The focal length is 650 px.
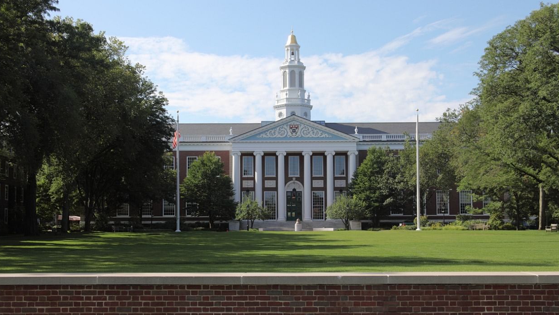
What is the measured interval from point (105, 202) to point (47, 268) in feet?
184

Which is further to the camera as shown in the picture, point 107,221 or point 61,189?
point 107,221

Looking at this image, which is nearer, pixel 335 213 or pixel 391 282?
pixel 391 282

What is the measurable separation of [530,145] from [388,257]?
2291 centimetres

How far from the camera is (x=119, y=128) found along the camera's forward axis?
1491 inches

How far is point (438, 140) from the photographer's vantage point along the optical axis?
69.2m

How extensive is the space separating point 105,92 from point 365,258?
73.9 ft

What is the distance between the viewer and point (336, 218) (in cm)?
7557

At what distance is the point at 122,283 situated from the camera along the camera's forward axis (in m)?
11.7

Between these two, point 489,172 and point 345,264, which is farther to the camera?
point 489,172

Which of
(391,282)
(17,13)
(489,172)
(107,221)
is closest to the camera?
(391,282)

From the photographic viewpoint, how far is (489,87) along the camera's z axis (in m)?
43.3

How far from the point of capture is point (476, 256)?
22.3 metres

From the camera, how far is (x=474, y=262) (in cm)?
1955

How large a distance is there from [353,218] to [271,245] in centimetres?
4486

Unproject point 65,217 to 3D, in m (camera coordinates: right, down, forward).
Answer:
(-17.49, 4.85, 53.11)

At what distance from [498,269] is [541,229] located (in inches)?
1620

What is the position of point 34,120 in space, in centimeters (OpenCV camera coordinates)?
(-1006, -153, 2667)

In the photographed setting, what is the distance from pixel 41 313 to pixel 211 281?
3.14 metres

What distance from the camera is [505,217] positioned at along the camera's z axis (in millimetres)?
78712

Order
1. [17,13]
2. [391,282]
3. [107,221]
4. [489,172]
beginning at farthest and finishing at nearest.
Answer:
[107,221]
[489,172]
[17,13]
[391,282]

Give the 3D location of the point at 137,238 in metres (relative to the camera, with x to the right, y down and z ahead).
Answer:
(-8.98, 5.12, 41.00)

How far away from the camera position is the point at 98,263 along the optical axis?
64.8ft
